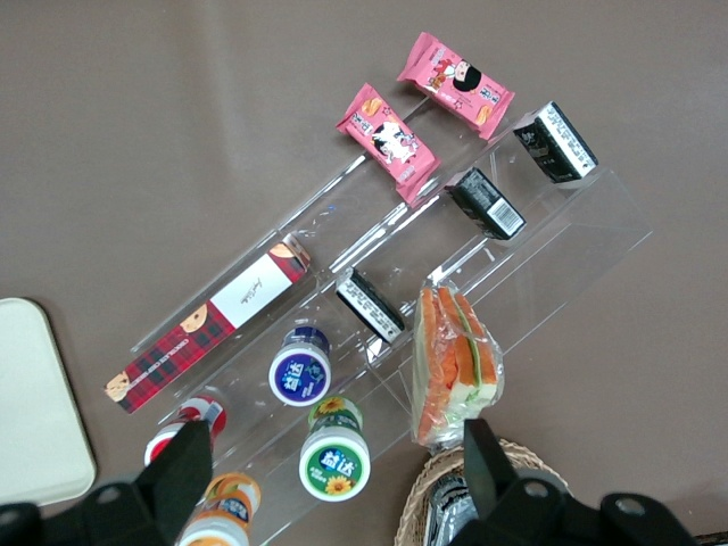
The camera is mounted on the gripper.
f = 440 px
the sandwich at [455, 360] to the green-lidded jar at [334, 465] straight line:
124 millimetres
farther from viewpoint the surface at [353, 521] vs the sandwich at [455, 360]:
The surface at [353, 521]
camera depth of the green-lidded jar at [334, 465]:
336 millimetres
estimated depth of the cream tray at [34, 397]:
543 millimetres
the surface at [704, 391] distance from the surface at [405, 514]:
441 millimetres
